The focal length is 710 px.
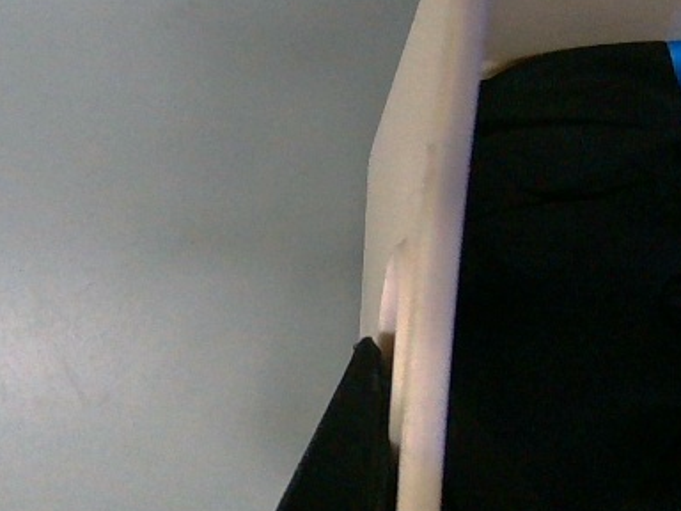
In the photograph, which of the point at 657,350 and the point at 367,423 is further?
the point at 657,350

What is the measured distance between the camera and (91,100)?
278 millimetres

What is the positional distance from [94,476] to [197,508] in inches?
1.65

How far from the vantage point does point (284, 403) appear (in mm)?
279

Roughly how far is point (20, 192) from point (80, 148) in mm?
30

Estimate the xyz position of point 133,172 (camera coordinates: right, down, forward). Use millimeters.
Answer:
(-82, -33, 278)

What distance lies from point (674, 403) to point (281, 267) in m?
0.148

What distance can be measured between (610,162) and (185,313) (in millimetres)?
167

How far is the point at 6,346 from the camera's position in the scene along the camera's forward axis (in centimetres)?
27.2

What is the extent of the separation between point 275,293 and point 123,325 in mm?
61

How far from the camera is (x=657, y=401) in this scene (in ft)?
0.808

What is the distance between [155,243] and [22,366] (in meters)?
0.071

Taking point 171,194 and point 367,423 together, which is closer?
point 367,423

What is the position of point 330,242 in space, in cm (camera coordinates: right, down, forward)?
(-0.4, -0.5, 28.1)

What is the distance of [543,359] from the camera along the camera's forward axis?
0.246 m

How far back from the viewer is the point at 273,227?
0.920 feet

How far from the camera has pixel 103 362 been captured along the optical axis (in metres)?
0.275

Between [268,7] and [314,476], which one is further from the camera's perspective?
[268,7]

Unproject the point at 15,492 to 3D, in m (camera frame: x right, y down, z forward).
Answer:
(-0.127, 0.092, 0.271)

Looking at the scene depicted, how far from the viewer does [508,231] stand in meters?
0.249

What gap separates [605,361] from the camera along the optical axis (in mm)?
246
